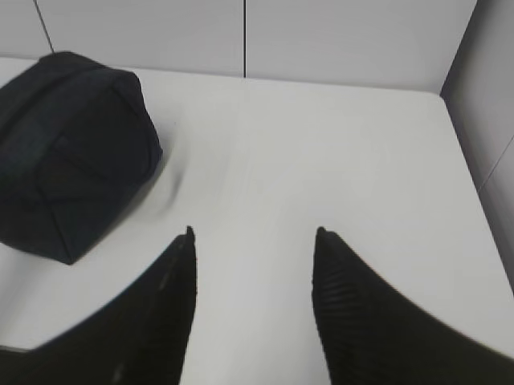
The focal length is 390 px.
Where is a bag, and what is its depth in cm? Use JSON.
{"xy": [81, 150], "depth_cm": 44.0}
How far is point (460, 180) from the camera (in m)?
0.628
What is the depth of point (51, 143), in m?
0.409
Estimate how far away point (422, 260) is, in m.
0.523
